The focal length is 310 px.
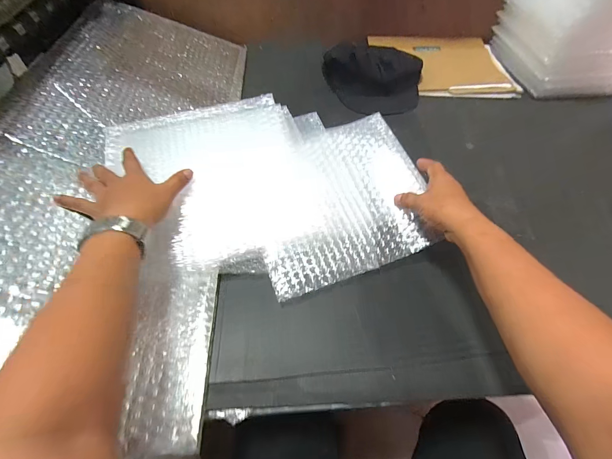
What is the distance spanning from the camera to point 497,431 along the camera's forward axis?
489mm

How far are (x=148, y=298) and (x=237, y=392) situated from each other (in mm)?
149

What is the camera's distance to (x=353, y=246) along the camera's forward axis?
0.419 meters

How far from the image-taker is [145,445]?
0.286 m

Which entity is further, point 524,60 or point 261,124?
point 524,60

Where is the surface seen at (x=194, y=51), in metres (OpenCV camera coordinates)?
(-0.241, -0.386, 0.663)

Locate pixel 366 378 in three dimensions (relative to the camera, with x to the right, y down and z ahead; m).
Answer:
(0.069, 0.168, 0.347)

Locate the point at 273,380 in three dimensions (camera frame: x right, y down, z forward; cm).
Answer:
(-3.7, 17.1, 34.6)

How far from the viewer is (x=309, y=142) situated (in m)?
0.477

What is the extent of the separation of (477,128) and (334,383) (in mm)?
536

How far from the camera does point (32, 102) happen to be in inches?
17.19

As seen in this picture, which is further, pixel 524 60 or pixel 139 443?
pixel 524 60

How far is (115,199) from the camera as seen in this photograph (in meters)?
0.359

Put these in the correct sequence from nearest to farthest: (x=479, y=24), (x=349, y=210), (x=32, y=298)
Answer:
1. (x=32, y=298)
2. (x=349, y=210)
3. (x=479, y=24)

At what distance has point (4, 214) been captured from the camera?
34.4cm

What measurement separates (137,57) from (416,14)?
63.9cm

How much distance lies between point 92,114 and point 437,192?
20.22 inches

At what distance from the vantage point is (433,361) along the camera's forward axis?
1.196ft

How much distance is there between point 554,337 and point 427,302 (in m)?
0.147

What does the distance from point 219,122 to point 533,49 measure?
659 mm

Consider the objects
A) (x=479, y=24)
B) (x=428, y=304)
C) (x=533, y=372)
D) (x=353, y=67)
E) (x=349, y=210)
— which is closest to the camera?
(x=533, y=372)

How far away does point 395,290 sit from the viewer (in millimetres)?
398
